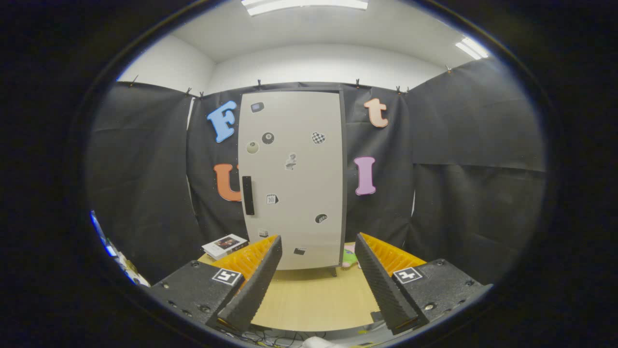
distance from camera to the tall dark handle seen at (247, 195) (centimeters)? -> roughly 50.8 cm
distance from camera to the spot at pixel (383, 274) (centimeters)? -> roughly 7.4 cm
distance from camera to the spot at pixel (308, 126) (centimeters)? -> roughly 51.9 cm
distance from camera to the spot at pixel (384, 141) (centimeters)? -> roughly 108.5 cm
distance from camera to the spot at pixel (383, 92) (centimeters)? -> roughly 108.2 cm
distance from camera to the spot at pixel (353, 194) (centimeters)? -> roughly 109.8 cm
